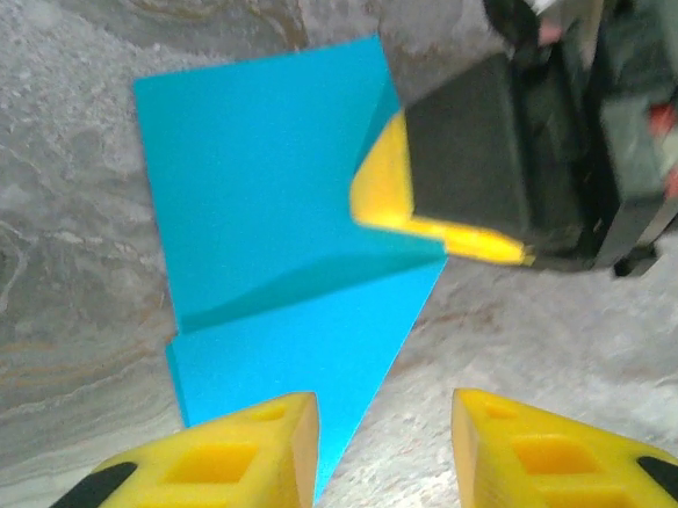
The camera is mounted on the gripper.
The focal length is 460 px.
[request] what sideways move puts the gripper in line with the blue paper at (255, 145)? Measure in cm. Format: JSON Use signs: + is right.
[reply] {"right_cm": -4.9}
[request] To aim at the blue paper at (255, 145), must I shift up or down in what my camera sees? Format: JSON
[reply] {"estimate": "up"}
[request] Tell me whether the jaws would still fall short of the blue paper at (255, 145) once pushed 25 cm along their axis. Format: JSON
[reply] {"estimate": false}
